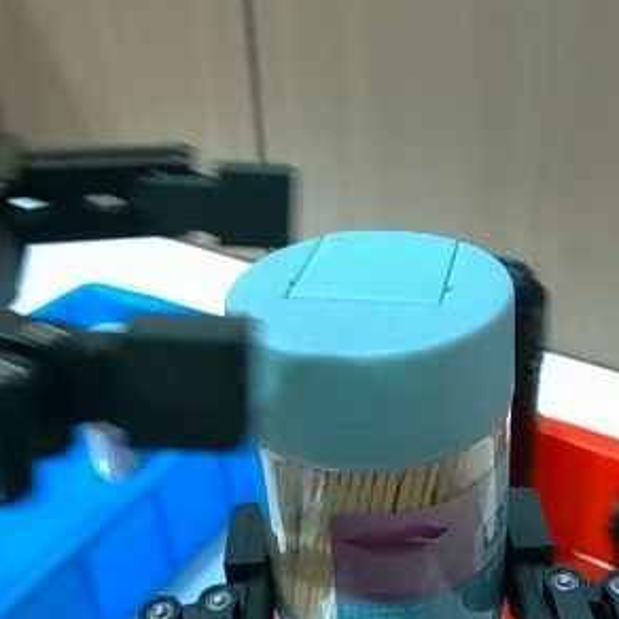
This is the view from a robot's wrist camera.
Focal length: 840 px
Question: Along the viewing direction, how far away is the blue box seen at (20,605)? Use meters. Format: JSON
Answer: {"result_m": 0.322}

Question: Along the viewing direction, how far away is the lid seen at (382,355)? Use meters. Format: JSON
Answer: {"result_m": 0.112}

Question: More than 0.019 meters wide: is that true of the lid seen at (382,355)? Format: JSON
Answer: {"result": true}

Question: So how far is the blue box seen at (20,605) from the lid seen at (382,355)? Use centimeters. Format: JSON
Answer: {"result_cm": 27.7}

